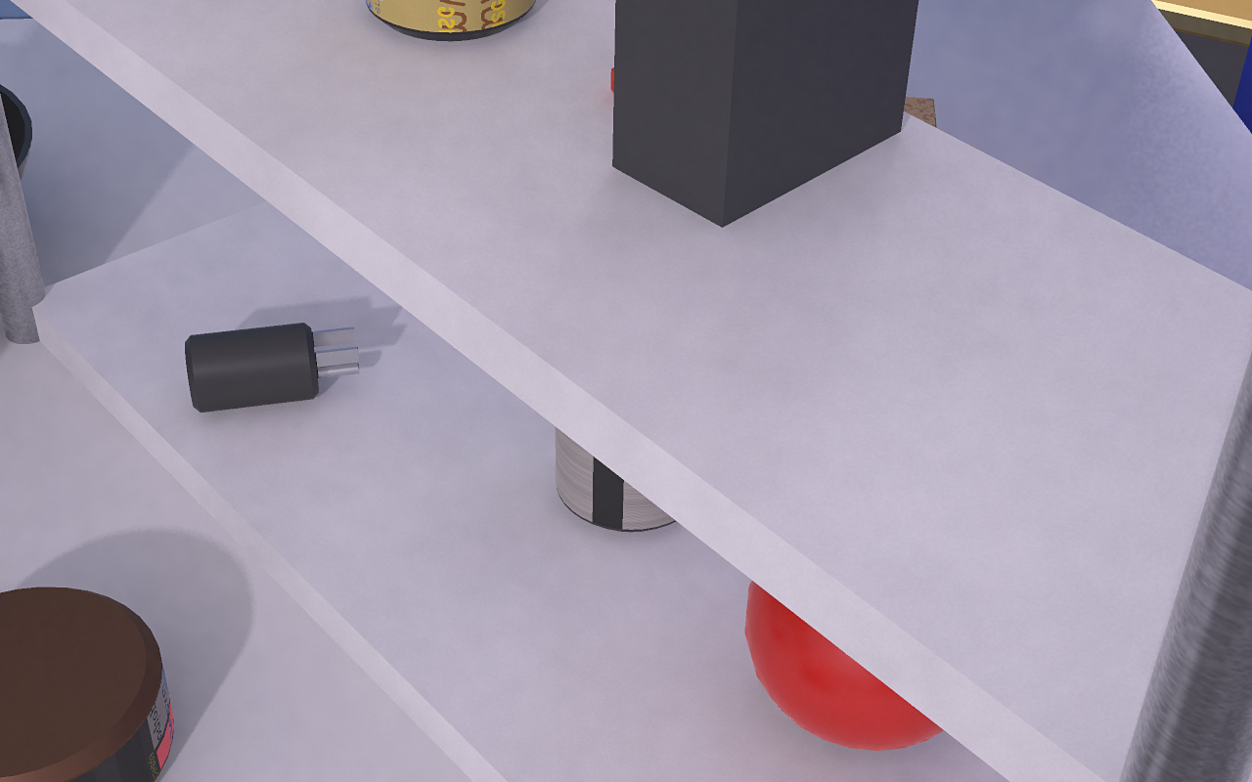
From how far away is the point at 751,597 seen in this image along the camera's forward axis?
1.694ft

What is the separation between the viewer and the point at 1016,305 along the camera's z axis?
0.421m

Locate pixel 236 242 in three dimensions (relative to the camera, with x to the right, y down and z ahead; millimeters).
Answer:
(-167, -63, 740)

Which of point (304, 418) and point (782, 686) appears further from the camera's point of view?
point (304, 418)

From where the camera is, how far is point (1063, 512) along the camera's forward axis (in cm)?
36.2

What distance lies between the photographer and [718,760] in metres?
0.525

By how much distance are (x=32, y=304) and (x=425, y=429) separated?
0.595 ft

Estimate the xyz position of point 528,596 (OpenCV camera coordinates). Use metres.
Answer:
(-0.032, 0.069, 0.577)

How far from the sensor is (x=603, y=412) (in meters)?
0.388

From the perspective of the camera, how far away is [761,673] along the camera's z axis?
513mm

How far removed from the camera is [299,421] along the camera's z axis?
0.647m

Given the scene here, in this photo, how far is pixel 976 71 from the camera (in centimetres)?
91.2

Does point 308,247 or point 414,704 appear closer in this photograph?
point 414,704

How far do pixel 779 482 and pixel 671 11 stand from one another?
127mm

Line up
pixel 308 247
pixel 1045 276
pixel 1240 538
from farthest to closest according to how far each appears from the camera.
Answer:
pixel 308 247 → pixel 1045 276 → pixel 1240 538

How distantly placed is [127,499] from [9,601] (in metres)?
0.095

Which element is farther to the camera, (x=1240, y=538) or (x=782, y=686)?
(x=782, y=686)

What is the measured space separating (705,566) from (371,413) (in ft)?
0.481

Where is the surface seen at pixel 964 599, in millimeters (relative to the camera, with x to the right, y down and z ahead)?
(67, 41, 341)

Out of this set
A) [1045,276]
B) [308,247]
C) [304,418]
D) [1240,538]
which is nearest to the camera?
[1240,538]

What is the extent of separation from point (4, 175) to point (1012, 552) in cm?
45.9

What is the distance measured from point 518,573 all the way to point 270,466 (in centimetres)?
10.7

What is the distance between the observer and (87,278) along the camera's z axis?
0.717 meters
